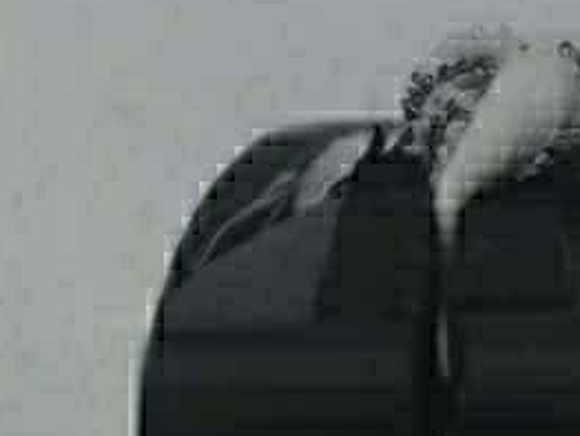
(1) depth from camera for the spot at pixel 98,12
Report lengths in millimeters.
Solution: 445 mm
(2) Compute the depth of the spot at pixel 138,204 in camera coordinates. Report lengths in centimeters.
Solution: 38.2 cm
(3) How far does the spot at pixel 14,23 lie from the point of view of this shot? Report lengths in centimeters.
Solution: 45.8 cm
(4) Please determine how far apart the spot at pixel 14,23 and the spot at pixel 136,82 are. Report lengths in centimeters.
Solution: 6.4 cm
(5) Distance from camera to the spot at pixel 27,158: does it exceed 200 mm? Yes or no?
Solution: Yes
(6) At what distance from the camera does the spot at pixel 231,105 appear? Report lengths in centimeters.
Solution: 39.3 cm
